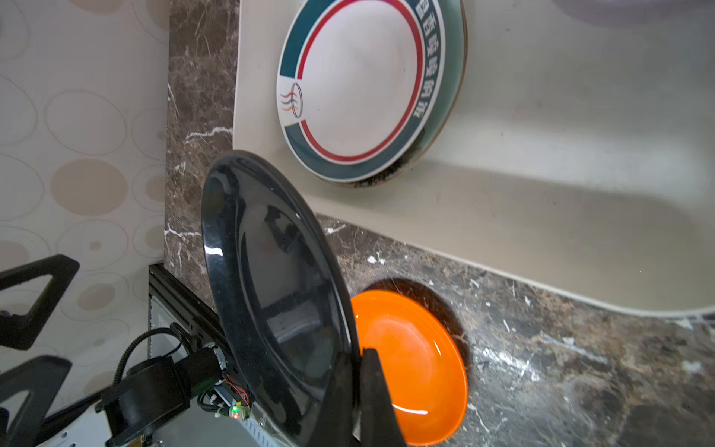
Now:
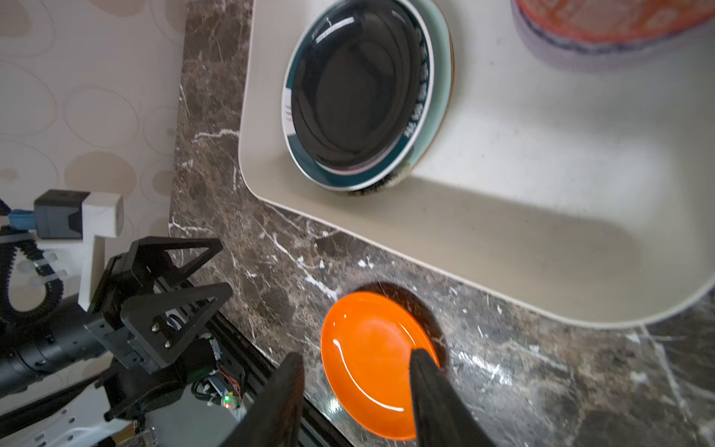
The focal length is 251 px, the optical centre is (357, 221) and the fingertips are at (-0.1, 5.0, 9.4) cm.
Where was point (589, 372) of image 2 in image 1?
[633, 364]
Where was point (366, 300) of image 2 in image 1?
[378, 298]
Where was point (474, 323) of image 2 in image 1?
[499, 317]
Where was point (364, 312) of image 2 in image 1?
[377, 311]
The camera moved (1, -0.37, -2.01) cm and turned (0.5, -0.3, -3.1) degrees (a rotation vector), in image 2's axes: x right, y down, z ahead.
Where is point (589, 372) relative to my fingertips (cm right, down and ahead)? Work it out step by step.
In image 1: (633, 364)
Lens distortion: small
With the camera's turn undone = (633, 364) rotated by (-0.5, 0.3, 3.1) degrees = (629, 383)
Shift in x = 629 − 589 = 40 px
Pixels from centre = 629 − 357 = 272 px
Depth = (focal length × move right − pixels from centre × move ahead) / shift = (251 × 1 − 272 × (-2.01)) / 40 = (251 − (-546.72)) / 40 = 797.72 / 40 = 19.9 cm
Right of the camera ≈ 18.5 cm
Down from the camera ≈ 11.3 cm
From the fingertips = (right, down, depth) − fingertips = (18.5, 11.3, 19.9) − (-0.1, 5.0, 9.4) = (18.6, 6.3, 10.5) cm
Between the fingers? no
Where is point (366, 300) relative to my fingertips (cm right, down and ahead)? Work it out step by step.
In image 1: (378, 298)
Lens distortion: small
With the camera's turn undone = (378, 298) rotated by (-0.5, 0.3, 3.1) degrees = (375, 301)
Shift in x = 375 − 366 = 9 px, too small to triangulate
Estimated depth ≈ 28.4 cm
Right of the camera ≈ 1.1 cm
Down from the camera ≈ 8.3 cm
From the fingertips = (right, down, depth) − fingertips = (1.1, 8.3, 28.4) − (-0.1, 5.0, 9.4) = (1.2, 3.3, 19.0) cm
Between the fingers? no
